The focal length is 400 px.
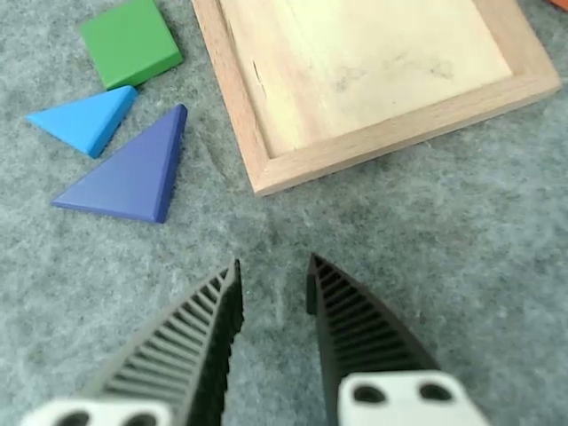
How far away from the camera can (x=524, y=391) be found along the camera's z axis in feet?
0.413

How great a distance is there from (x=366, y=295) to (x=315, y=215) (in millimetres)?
46

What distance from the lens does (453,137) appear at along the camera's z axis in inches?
5.57

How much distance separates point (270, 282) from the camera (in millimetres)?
143

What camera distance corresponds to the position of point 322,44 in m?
0.151

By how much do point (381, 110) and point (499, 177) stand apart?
4.6cm

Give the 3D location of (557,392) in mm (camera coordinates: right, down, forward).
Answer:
(86, 56, 125)

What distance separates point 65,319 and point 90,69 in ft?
0.330

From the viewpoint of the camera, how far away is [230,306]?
0.110 meters

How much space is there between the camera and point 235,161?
152 millimetres

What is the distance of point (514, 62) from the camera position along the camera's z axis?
5.44 inches

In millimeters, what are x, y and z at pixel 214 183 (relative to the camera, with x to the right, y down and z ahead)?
(-26, -12, 152)

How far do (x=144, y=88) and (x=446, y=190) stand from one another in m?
0.123

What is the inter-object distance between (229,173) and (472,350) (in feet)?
0.338

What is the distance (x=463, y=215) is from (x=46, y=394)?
0.536ft

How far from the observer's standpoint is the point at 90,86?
0.166 metres

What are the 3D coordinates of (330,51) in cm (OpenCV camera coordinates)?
(1.8, -6.1, 15.0)

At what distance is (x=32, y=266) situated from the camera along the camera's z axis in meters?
0.157
